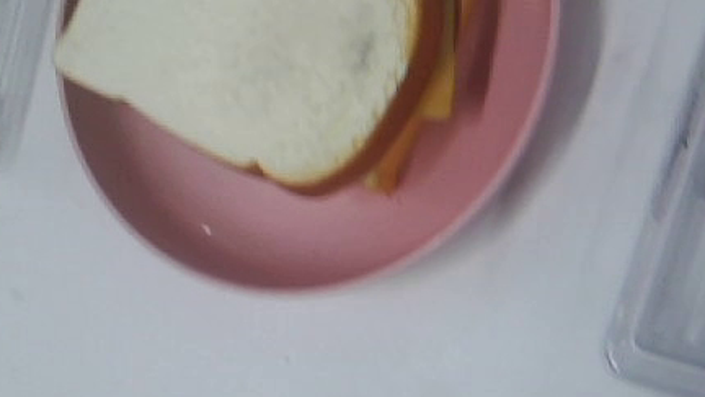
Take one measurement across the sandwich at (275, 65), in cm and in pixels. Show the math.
Physical size ~ 15.0 cm
Opposite edges: (57, 65), (456, 65)
Size in pixels = 456 - 57 = 399 px
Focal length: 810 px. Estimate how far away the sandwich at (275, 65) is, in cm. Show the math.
Depth = focal length * physical size / size in pixels = 810 * 15.0 / 399 = 30.5 cm
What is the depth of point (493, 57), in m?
0.31
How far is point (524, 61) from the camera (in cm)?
29.8
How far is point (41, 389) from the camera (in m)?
0.37
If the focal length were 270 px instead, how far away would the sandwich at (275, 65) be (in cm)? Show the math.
Depth = focal length * physical size / size in pixels = 270 * 15.0 / 399 = 10.2 cm
